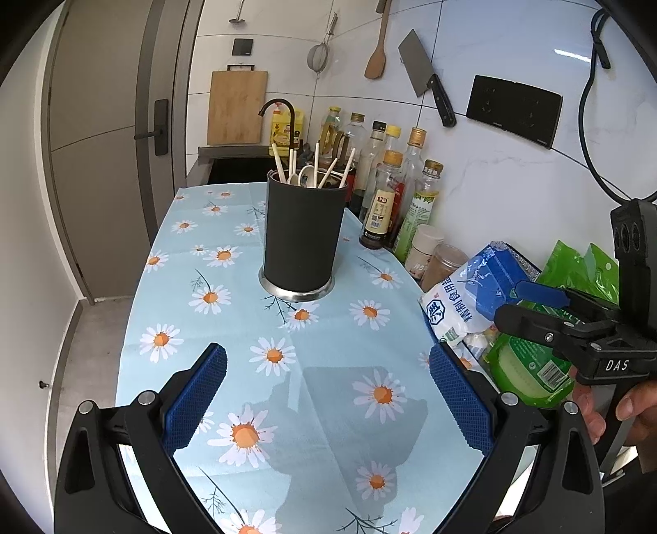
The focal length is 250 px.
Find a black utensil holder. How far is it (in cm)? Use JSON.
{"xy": [304, 217], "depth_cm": 29.6}
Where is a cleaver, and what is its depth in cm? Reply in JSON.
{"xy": [418, 65], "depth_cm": 38.9}
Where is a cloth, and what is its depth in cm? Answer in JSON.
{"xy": [327, 427], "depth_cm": 22.4}
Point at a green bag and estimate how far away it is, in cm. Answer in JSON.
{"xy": [525, 368], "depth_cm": 24.6}
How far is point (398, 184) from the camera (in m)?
0.455
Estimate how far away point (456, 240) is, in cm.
42.6
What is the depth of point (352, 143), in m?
0.592
